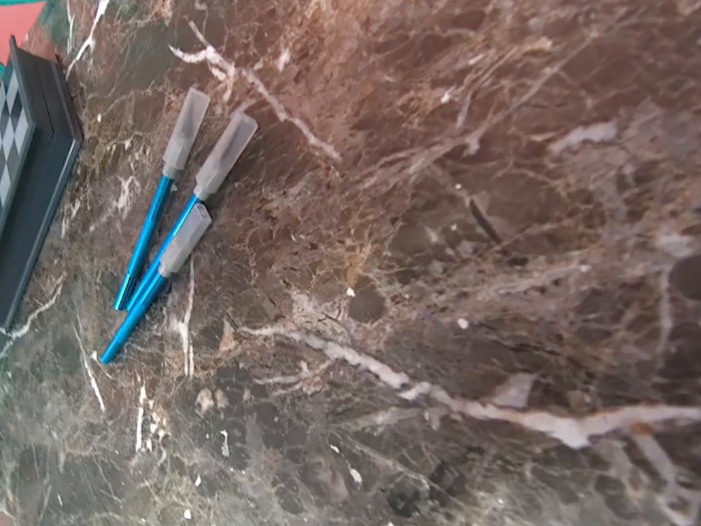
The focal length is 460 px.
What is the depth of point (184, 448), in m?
0.26
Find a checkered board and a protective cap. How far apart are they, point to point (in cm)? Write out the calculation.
Checkered board: pixel (35, 137), depth ~ 36.6 cm
Protective cap: pixel (239, 130), depth ~ 22.2 cm
Difference in the image plane ~ 18.6 cm
Depth difference = 36.6 - 22.2 = 14.4 cm
Distance = sqrt(difference in the image plane**2 + depth difference**2) = sqrt(18.6**2 + 14.4**2) = 23.5 cm
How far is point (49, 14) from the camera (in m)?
0.46
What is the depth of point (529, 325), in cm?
13.2
